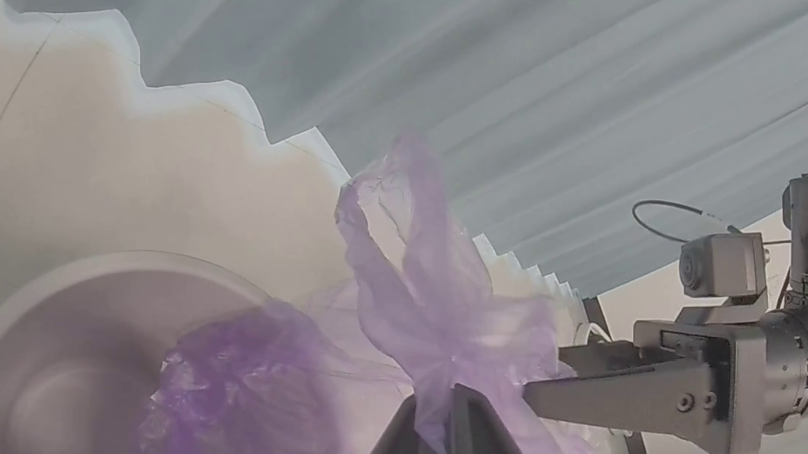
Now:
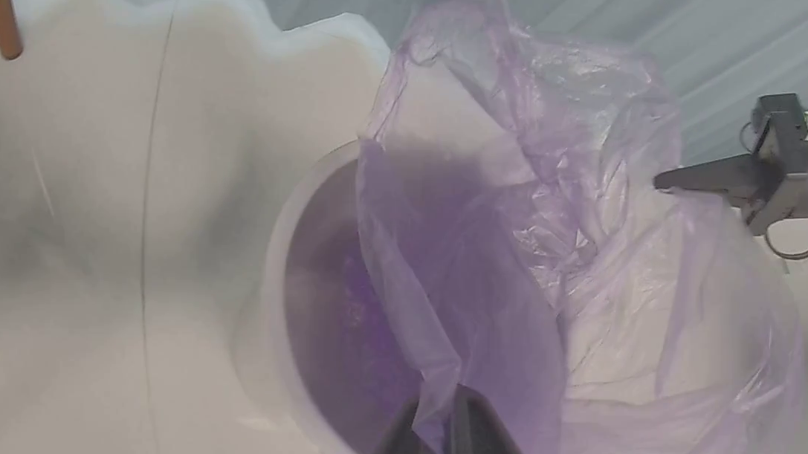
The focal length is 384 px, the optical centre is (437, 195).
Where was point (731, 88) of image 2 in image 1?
[615, 219]
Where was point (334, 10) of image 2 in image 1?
[214, 75]
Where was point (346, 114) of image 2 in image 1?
[198, 189]
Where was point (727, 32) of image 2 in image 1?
[622, 163]
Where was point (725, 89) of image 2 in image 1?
[616, 216]
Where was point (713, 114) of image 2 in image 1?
[602, 238]
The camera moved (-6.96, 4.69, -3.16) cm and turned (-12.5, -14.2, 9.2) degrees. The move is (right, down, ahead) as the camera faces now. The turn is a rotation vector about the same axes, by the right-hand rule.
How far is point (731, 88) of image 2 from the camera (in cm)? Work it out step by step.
Match in image 1: (615, 219)
Lens distortion: too large to triangulate
Depth by eye ≈ 95.6 cm
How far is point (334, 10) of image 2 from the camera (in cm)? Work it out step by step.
Match in image 1: (214, 75)
Lens distortion: too large to triangulate
Depth by eye ≈ 55.9 cm
